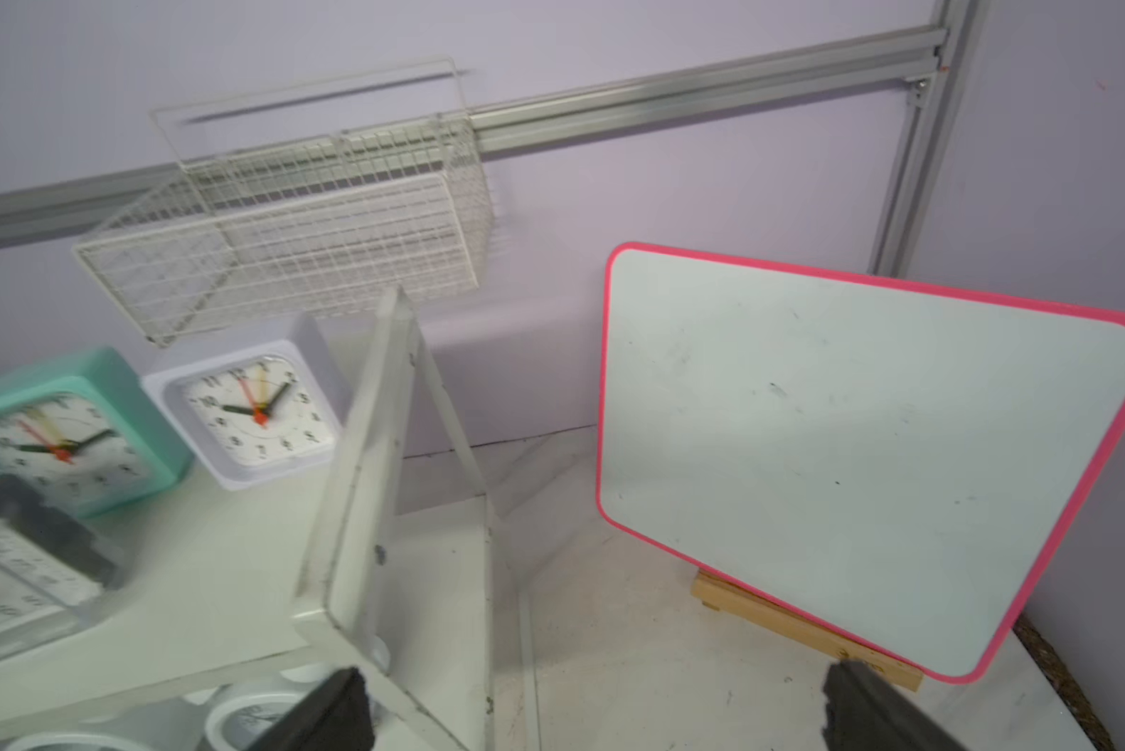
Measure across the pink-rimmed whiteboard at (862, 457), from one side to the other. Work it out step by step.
Real span ≈ 27.5 cm
Edge pixels: (837, 631), (888, 280)
Apparent span = √((888 − 837)² + (631 − 280)²) = 355 px
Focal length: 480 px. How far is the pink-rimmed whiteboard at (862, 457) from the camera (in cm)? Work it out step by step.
Depth = focal length × real span / apparent span = 480 × 27.5 / 355 = 37.2 cm
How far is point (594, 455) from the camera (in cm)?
66.2
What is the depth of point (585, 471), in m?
0.65
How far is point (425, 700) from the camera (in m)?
0.32
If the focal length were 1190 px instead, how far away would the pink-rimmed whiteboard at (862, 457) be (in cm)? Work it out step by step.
Depth = focal length × real span / apparent span = 1190 × 27.5 / 355 = 92.2 cm
